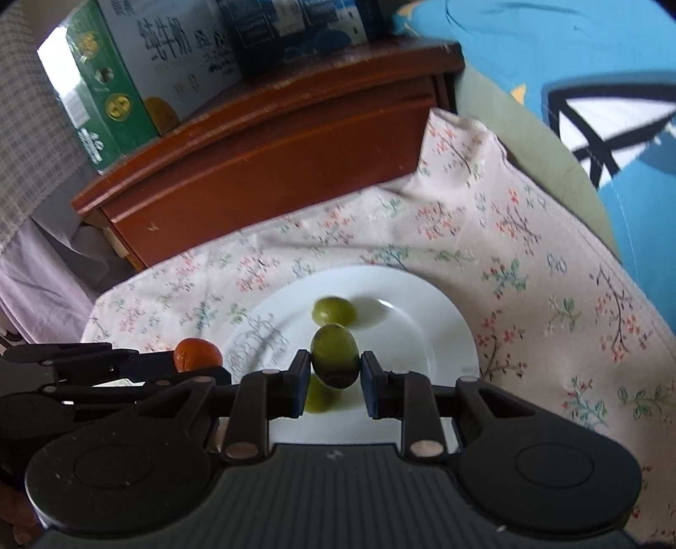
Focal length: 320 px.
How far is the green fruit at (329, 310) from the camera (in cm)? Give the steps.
Actual span ~ 3.5 cm
Edge pixels: (312, 310), (356, 312)
Span in pixels = sqrt((356 - 312)**2 + (312 - 310)**2) = 44 px
Distance from the camera = focal length * actual span / span in pixels = 320 * 3.5 / 44 = 25.5 cm
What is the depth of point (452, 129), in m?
0.24
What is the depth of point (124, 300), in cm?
40.0
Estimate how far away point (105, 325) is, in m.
0.38
